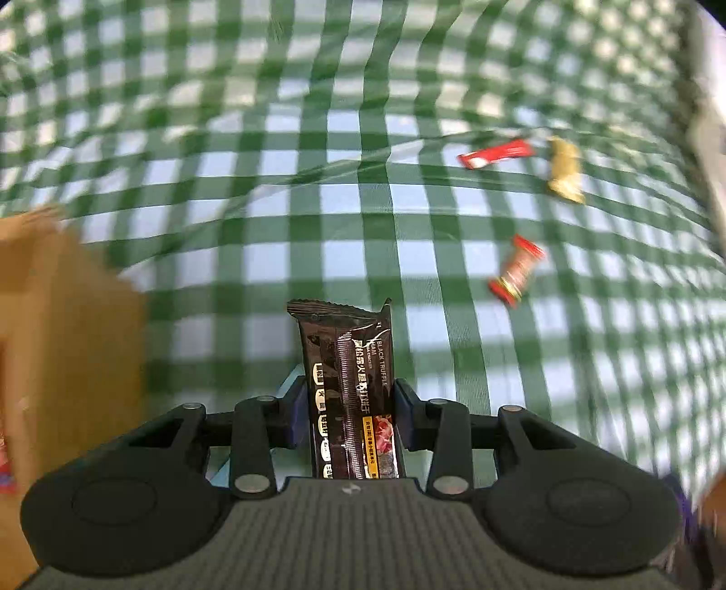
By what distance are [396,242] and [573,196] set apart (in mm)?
201

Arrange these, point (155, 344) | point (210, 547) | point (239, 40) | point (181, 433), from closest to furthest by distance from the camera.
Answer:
1. point (210, 547)
2. point (181, 433)
3. point (155, 344)
4. point (239, 40)

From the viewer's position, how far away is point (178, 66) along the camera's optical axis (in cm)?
26.9

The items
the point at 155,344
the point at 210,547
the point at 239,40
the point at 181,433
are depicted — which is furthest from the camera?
the point at 239,40

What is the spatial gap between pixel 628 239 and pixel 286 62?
43.9cm

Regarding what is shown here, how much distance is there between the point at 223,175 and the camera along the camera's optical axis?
0.270 metres

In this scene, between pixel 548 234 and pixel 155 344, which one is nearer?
pixel 155 344

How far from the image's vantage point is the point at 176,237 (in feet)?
0.823

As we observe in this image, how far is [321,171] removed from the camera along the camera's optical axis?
281mm

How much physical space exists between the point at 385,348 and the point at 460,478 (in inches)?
3.50

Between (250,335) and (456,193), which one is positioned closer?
(250,335)

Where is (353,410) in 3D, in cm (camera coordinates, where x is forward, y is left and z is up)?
(13.7, 0.0, -4.5)

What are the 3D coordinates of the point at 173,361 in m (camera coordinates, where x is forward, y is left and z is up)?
(0.222, 0.133, -0.043)

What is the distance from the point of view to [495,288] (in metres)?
0.263

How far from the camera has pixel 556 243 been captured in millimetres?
283

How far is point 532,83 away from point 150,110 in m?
0.458

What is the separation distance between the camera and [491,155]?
303 millimetres

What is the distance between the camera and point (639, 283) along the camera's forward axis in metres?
0.286

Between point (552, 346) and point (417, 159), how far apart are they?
210 mm

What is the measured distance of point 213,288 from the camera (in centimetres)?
24.2

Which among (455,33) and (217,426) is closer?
(217,426)

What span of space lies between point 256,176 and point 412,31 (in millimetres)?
237

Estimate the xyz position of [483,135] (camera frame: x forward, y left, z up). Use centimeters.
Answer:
(31.5, -14.1, 18.2)
